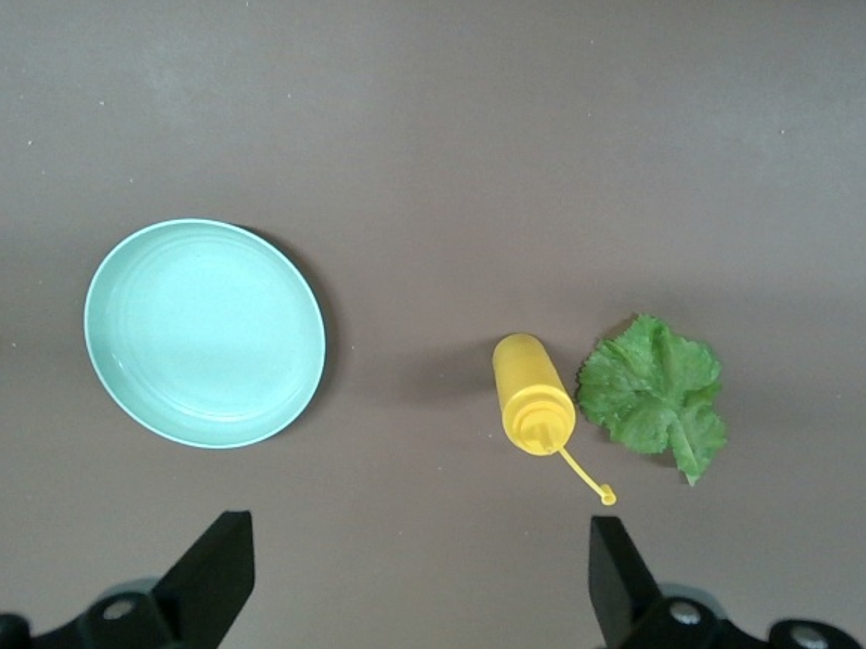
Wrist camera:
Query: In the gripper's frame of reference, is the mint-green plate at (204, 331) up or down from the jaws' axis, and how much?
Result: 1.0 centimeters up.
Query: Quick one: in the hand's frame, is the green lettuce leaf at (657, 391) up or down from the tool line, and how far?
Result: 4.4 centimeters down.
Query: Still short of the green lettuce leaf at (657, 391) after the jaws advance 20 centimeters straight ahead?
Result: Yes.
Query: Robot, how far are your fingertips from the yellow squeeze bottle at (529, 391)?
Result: 21.6 centimeters.
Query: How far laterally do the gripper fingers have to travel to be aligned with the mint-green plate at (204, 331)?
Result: 20.9 centimeters to the left.
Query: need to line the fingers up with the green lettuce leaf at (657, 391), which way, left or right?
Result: Right.
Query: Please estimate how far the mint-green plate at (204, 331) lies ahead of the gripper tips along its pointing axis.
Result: 33.3 centimeters.
